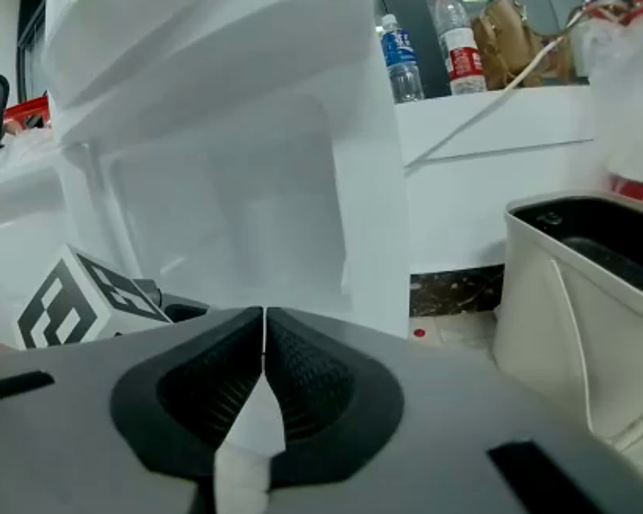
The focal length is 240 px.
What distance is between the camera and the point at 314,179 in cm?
29.9

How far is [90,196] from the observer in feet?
0.559

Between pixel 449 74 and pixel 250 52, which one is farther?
pixel 449 74

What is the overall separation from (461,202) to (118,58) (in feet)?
1.486

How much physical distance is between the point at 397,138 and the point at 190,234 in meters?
0.287

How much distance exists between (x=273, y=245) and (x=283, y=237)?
0.021 m

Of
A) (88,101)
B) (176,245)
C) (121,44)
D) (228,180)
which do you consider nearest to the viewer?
(121,44)

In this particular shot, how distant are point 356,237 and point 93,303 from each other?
5.70 inches

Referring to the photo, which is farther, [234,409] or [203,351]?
[234,409]

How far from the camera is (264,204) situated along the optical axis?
0.328 m

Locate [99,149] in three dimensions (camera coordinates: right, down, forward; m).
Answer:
(-0.225, -0.100, 0.159)

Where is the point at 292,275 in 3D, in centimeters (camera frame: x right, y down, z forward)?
(-4.4, 2.9, 37.3)

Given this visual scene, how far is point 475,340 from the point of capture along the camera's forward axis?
407 millimetres

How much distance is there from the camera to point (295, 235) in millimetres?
342

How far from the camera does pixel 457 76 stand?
1.059ft

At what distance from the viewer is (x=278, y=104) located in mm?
124

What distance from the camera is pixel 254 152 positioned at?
28.3 centimetres

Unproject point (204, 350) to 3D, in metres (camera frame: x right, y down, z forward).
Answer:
(-0.036, 0.032, 0.071)

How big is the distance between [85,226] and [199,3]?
0.249 m

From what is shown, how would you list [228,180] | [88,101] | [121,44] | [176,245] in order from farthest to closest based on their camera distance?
[228,180]
[176,245]
[88,101]
[121,44]

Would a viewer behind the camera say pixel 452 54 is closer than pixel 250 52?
No

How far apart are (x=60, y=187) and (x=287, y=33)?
11.19 inches

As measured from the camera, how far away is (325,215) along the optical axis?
1.048 ft
